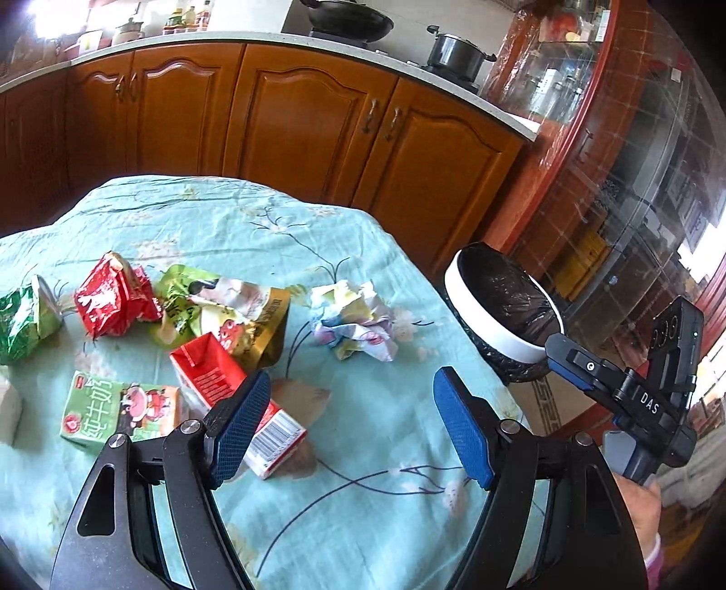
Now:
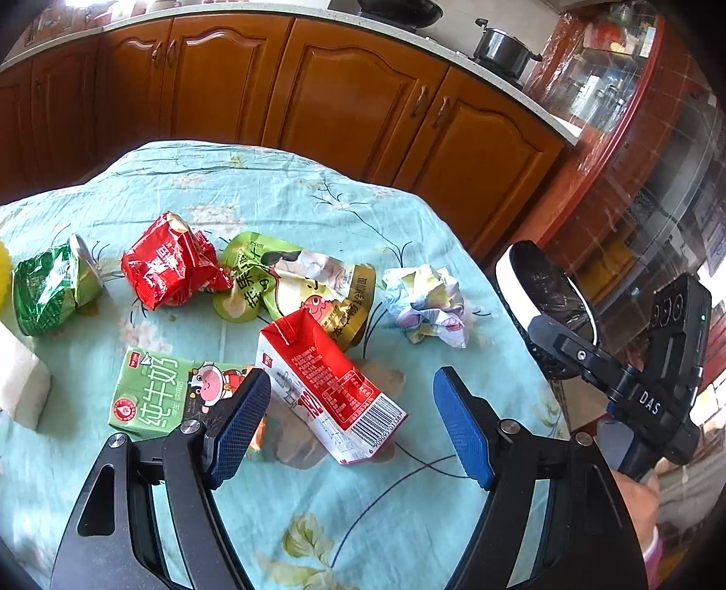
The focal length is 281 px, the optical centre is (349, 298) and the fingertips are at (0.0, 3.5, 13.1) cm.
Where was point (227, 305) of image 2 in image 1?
[159, 333]
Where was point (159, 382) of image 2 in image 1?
[98, 401]
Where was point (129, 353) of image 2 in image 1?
[76, 377]
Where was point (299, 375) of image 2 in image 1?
[201, 393]
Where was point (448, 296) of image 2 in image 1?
[370, 310]
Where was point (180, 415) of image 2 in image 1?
[114, 428]
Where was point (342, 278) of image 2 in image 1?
[258, 302]
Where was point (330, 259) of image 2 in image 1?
[245, 284]
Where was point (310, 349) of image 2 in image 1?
[214, 370]
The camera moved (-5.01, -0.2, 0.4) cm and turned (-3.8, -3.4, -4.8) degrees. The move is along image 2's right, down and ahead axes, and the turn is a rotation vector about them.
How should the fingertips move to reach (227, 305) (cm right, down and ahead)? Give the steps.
Match in image 1: (159, 333)
Lens distortion: too large to triangulate
Depth ≈ 18.4 cm
Right of the camera ≈ -8.6 cm
Down from the camera ≈ 0.5 cm
From the fingertips = (right, down, depth) − fingertips = (-8.6, 0.5, 18.4) − (0.0, 3.5, 13.1) = (-8.6, -3.0, 5.3) cm
Would closing now pinch that exact spot? no
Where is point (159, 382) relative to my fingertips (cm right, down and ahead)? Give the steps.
Match in image 1: (98, 401)
Lens distortion: too large to triangulate
Depth ≈ 11.8 cm
Right of the camera ≈ -10.0 cm
Down from the camera ≈ 4.4 cm
From the fingertips = (right, down, depth) − fingertips = (-10.0, 4.4, 11.8) − (0.0, 3.5, 13.1) = (-10.0, 0.9, -1.3) cm
Would closing now pinch that exact spot? no
